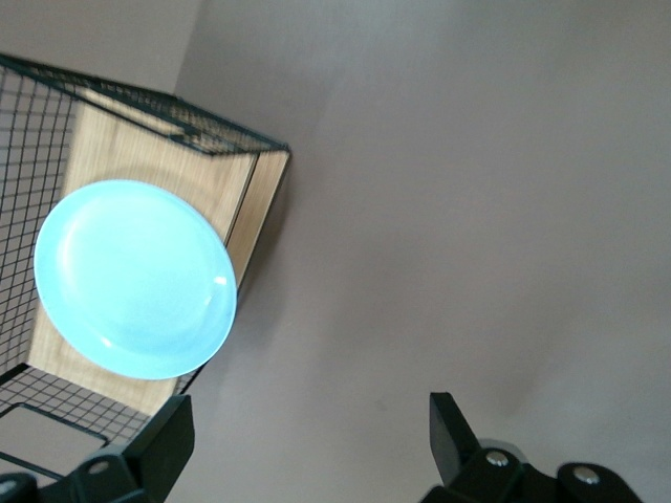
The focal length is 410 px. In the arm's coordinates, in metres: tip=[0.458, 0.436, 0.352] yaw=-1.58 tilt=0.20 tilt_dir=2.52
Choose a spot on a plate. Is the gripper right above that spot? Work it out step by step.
Plate: at (136, 278)
Spot straight below the gripper: (358, 223)
Offset right in the picture ≈ -0.191 m
Offset up in the picture ≈ -0.017 m
Picture right, in the arm's axes = (cos(yaw), sin(yaw)) = (cos(-1.58), sin(-1.58)) = (-0.009, -1.000)
Picture up, in the arm's axes = (-sin(yaw), cos(yaw)) = (1.000, -0.009)
Move = offset right * picture right + offset up * picture up = -0.191 * (-0.009, -1.000) + (-0.017) * (1.000, -0.009) = (-0.015, 0.191) m
Target = tip + move = (0.458, 0.436) + (-0.015, 0.191) = (0.443, 0.627) m
Distance to move = sqrt((-0.015)^2 + 0.191^2) = 0.192 m
Lined up (within 0.02 m)? 0.192 >= 0.02, so no
